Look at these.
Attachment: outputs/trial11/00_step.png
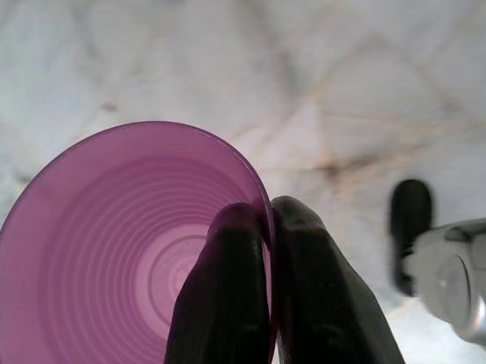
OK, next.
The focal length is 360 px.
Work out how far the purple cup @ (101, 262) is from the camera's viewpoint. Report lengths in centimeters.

about 13.6 cm

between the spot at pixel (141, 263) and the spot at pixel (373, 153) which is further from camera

the spot at pixel (373, 153)

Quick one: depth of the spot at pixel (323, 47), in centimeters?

about 65.0 cm

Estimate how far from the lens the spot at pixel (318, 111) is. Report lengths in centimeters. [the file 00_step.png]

about 64.7 cm

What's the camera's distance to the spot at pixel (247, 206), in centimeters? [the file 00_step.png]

about 8.6 cm

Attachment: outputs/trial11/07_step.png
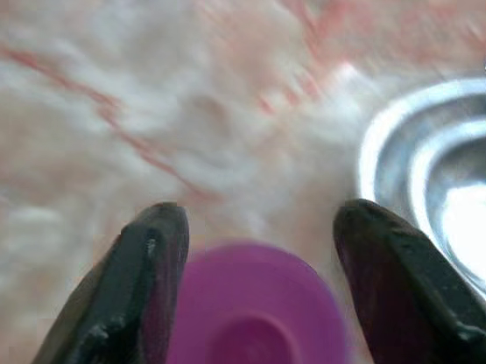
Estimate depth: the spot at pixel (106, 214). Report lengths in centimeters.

about 24.4 cm

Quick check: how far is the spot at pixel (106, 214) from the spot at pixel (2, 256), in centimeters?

about 7.2 cm

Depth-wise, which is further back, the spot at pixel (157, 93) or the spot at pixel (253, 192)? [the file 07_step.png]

the spot at pixel (157, 93)

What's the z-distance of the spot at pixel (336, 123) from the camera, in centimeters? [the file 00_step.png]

about 64.1 cm

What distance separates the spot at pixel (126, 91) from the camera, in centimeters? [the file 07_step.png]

about 30.6 cm

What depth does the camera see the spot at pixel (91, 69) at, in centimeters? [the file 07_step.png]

about 32.5 cm

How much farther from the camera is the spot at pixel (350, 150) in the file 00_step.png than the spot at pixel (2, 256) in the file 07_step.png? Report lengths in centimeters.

40.4 cm

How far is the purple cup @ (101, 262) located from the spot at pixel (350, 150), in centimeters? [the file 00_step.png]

about 56.4 cm

